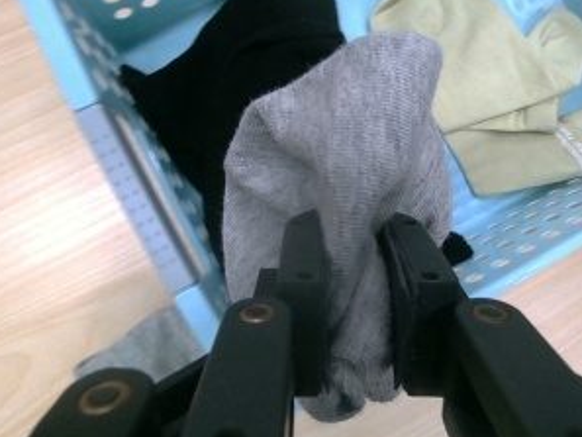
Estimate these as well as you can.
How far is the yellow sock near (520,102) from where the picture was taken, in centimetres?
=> 25.1 centimetres
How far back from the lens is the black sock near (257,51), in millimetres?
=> 230 millimetres
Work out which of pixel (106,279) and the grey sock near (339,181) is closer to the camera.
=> the grey sock near (339,181)
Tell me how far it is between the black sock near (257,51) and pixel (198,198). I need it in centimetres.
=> 8.6 centimetres
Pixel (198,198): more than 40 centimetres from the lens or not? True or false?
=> false
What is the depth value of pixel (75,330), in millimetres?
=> 245 millimetres
